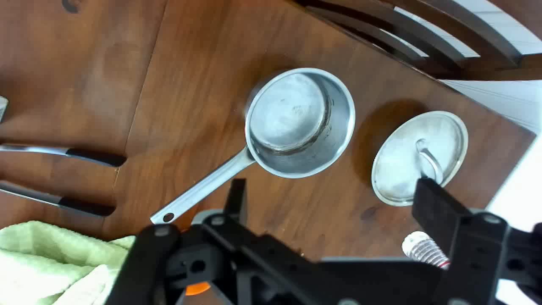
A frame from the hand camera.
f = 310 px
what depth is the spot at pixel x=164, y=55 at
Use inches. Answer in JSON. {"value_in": 16.2}
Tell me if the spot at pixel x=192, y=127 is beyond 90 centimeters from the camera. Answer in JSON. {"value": false}
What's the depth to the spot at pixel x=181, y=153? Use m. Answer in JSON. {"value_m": 0.472}
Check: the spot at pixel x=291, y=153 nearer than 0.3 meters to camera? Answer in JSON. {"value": false}
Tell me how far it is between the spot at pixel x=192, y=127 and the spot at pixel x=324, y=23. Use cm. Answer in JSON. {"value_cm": 24.6}
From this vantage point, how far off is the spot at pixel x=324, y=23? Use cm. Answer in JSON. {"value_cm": 45.1}
